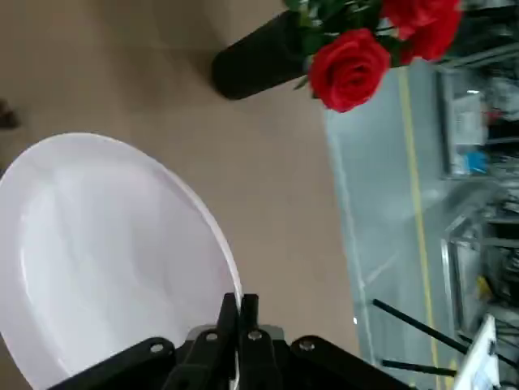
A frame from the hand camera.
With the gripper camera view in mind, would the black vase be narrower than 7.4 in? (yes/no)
Yes
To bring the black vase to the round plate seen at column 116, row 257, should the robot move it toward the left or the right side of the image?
Left
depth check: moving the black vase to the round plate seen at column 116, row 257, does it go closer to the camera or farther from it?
Closer
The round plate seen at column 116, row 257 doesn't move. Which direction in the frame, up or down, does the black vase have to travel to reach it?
Down
